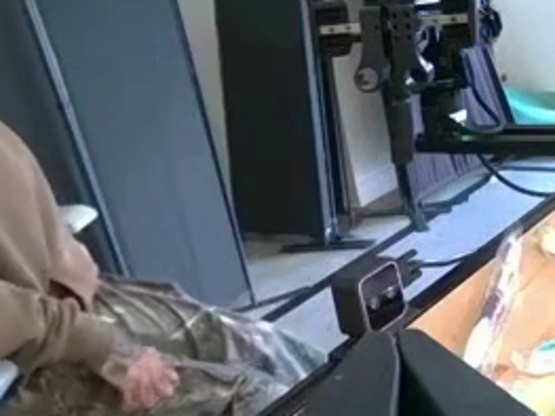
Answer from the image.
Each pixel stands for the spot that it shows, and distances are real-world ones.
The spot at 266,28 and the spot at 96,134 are 78 cm apart.
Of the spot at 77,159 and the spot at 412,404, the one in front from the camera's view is the spot at 412,404.
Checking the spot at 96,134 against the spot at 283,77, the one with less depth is the spot at 96,134.
